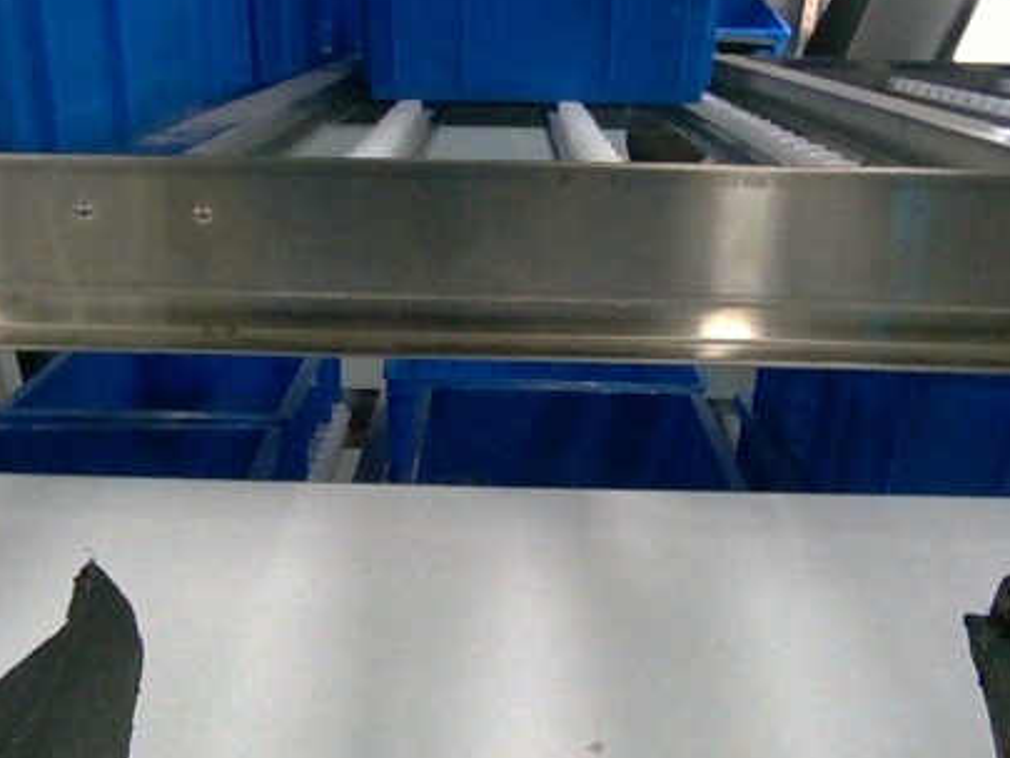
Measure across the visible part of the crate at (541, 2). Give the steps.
Physical size: about 31.6 cm
Endpoints: (365, 2), (716, 2)
Size in the image = 716 - 365 = 351 px
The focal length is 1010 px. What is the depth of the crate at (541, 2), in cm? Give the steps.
Distance from the camera = focal length * physical size / size in the image = 1010 * 31.6 / 351 = 90.9 cm
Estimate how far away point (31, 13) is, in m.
0.47
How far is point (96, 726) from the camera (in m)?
0.09
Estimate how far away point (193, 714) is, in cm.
42.0
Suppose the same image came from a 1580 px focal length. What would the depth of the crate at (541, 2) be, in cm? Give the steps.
Distance from the camera = focal length * physical size / size in the image = 1580 * 31.6 / 351 = 142.2 cm
